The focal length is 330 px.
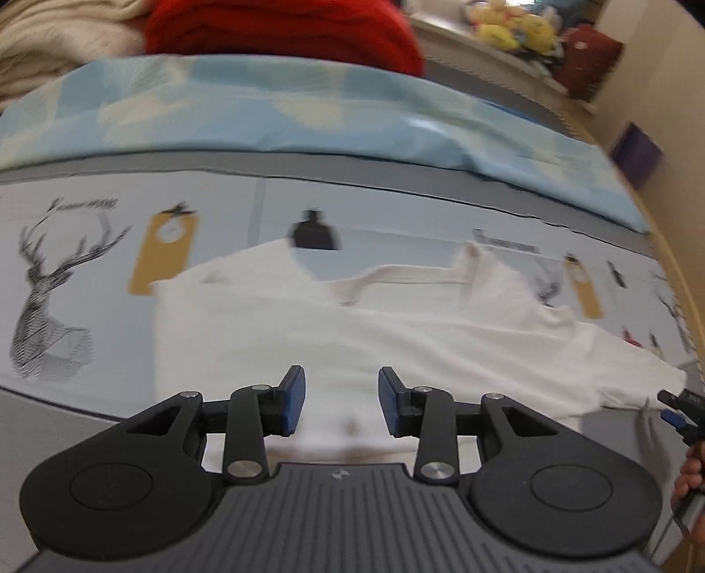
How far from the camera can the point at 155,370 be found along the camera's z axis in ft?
0.845

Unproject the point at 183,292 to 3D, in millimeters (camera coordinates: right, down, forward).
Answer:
(-161, -6, 301)

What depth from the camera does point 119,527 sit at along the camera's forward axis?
0.037 m

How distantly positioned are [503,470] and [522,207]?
1.920 feet

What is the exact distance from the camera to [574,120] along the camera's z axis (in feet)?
3.189

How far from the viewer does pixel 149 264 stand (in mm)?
309

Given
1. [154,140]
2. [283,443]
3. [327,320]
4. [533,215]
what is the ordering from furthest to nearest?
[533,215], [154,140], [327,320], [283,443]

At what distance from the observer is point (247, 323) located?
0.302 m

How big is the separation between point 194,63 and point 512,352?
0.697 m

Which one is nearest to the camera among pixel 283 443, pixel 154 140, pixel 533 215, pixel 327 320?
pixel 283 443

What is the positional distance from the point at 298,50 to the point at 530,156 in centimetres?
55.4

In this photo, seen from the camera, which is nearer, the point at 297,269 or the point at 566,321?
the point at 297,269

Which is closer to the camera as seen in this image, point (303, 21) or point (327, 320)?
point (327, 320)

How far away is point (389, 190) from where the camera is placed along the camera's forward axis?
1.488 ft

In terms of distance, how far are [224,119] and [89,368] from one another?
40.1 centimetres

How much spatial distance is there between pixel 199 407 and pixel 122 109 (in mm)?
568

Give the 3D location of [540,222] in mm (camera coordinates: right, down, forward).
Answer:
(357, -139, 516)

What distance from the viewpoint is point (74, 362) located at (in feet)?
0.767

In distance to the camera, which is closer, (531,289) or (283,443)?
(283,443)

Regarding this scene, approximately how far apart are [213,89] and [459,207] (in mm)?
465

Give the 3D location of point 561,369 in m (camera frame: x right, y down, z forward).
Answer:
(0.284, 0.093, 0.358)

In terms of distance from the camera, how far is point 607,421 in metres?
0.331

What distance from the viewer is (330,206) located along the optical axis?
0.411m
